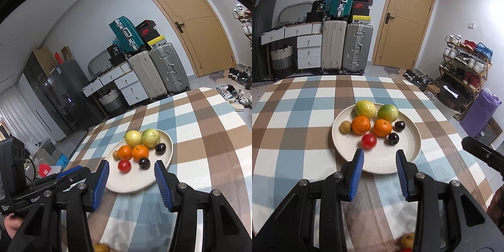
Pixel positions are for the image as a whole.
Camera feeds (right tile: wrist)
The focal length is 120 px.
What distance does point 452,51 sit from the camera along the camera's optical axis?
1.099 metres

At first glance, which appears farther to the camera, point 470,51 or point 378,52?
point 378,52

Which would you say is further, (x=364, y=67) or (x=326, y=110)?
(x=364, y=67)

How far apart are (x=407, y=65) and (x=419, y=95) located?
219.3 cm

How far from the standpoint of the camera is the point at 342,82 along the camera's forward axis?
0.440 meters

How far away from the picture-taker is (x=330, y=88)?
1.281 feet

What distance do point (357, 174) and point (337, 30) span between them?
165.5cm

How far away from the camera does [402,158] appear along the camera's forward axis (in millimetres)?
107

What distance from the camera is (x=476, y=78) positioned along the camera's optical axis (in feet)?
3.082

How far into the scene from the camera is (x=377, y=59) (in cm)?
204.8

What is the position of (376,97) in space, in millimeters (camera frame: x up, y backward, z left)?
(100, -405, 4)

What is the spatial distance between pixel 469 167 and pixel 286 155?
18.25 inches

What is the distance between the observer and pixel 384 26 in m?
1.554

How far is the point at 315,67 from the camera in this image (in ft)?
4.480

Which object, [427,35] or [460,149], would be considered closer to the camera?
[460,149]

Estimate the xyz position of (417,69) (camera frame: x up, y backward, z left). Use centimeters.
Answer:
(125.0, -232.2, -87.6)

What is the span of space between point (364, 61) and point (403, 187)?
1.734 m

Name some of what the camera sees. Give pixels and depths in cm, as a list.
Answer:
- tomato [368,141]: 22.9 cm
- plate [410,150]: 25.9 cm
